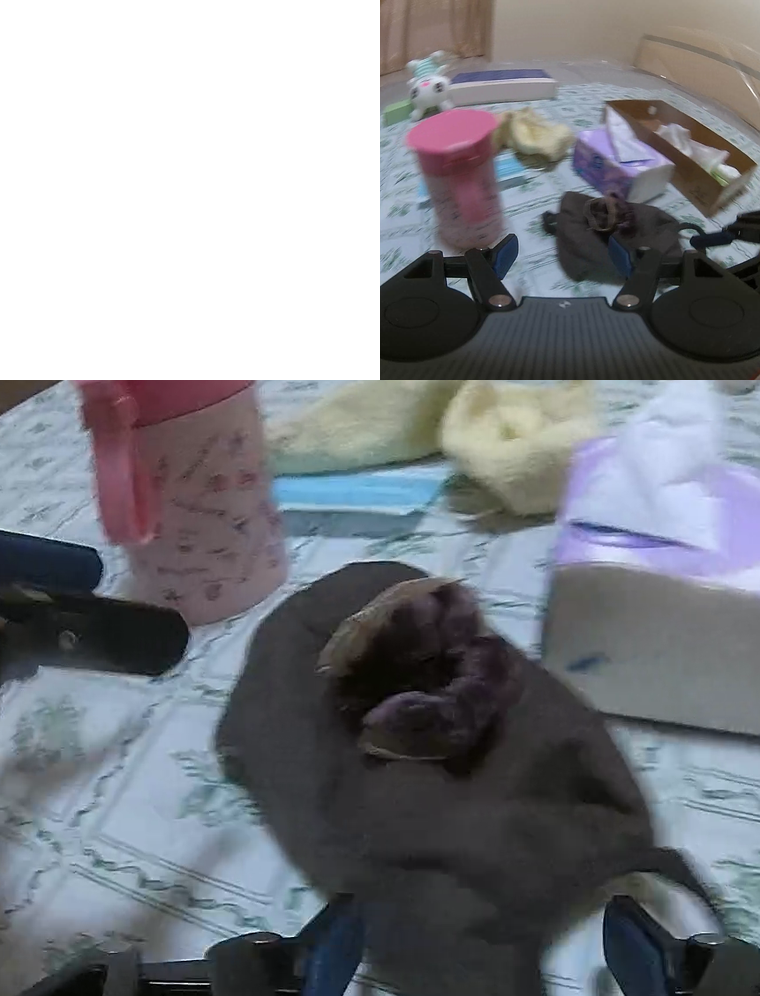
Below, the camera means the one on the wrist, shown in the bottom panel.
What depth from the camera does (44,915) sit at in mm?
202

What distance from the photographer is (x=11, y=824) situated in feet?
0.768

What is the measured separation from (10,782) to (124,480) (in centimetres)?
13.4

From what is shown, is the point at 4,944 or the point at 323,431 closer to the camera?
the point at 4,944

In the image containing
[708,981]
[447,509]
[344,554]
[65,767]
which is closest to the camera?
[708,981]

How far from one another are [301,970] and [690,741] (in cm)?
17.5

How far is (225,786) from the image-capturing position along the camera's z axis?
234 millimetres

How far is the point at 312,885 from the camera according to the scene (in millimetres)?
197

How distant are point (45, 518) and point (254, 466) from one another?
0.237m

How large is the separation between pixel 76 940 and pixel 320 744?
0.352 feet

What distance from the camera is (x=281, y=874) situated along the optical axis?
8.04 inches

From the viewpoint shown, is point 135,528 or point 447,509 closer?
point 135,528

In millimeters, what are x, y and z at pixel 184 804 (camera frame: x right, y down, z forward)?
(-72, 41, 231)

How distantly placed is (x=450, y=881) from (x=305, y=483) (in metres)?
0.311

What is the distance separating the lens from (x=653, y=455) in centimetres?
21.6

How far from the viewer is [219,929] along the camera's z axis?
0.192m

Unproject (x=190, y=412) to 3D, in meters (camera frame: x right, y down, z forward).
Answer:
(-0.082, -0.115, 0.252)

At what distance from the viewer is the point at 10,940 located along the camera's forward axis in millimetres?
195

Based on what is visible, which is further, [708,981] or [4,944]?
[4,944]

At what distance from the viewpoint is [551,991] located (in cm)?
16.1

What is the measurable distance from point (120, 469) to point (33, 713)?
0.385 ft

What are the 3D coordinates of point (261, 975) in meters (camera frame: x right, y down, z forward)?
(-0.018, 0.040, 0.087)

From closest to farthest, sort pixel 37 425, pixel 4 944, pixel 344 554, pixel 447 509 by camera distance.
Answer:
pixel 4 944 → pixel 344 554 → pixel 447 509 → pixel 37 425
